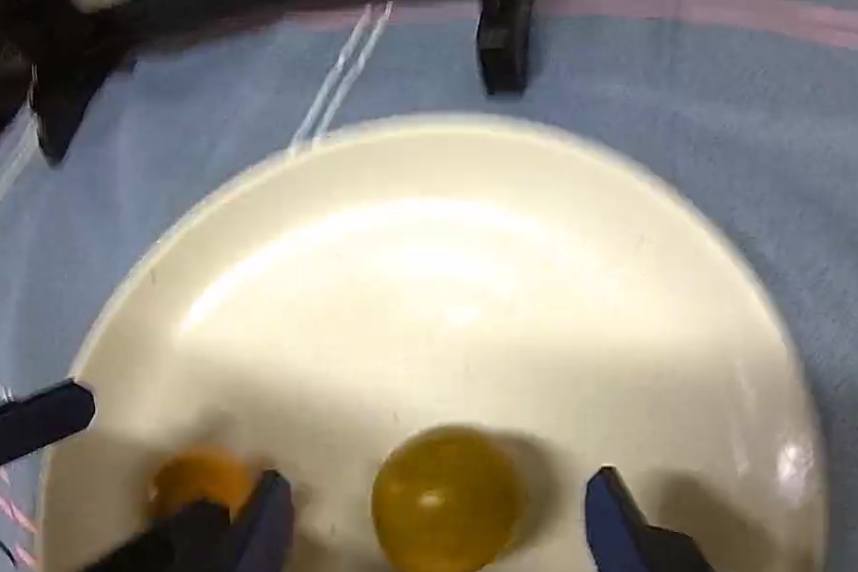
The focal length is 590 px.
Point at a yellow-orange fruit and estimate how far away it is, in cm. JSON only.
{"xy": [447, 502], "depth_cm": 13.2}
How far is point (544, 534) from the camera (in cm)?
15.5
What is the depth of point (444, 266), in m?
0.198
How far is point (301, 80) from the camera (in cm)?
29.0
